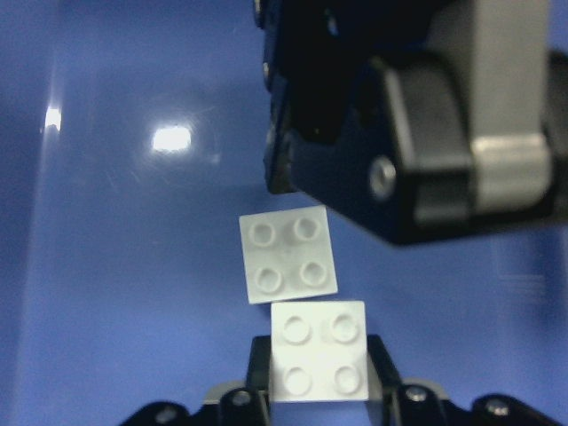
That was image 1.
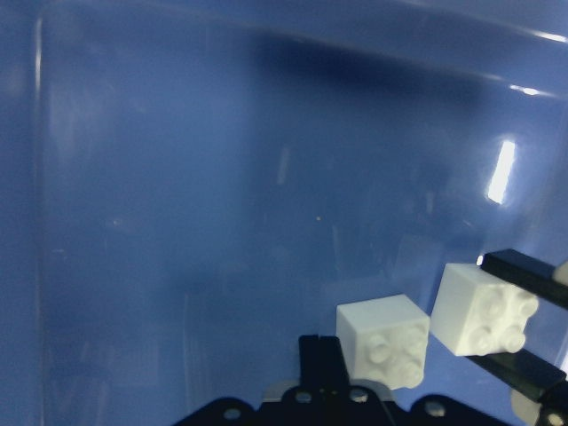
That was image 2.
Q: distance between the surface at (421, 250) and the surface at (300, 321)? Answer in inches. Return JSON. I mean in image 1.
{"result_in": 2.4}

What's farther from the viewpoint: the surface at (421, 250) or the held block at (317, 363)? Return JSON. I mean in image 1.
{"result": "surface at (421, 250)"}

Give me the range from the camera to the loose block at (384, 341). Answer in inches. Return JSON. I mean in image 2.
{"result_in": 6.2}

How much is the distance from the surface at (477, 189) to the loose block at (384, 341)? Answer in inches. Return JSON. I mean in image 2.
{"result_in": 2.9}

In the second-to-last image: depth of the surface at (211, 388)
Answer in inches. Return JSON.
{"result_in": 6.3}

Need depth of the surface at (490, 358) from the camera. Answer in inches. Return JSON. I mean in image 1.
{"result_in": 6.3}

